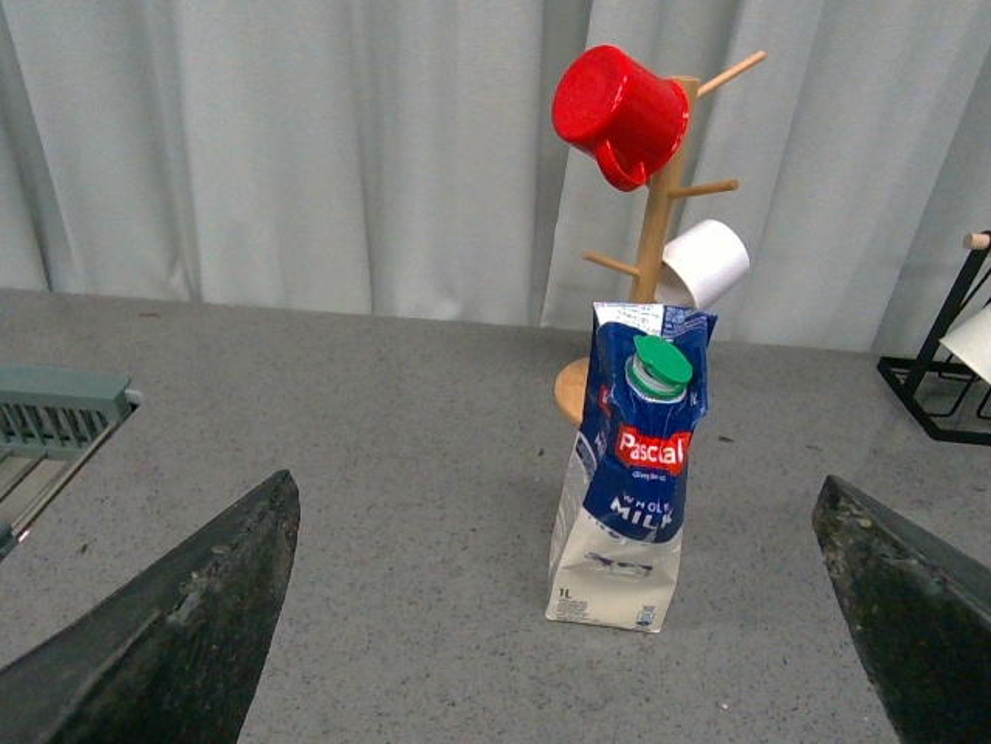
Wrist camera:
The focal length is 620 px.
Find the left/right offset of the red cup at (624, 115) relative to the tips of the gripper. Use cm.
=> 7 cm to the right
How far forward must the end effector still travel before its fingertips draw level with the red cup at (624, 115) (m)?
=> About 0.35 m
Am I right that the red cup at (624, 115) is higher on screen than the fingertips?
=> Yes
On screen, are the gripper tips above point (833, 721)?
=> Yes
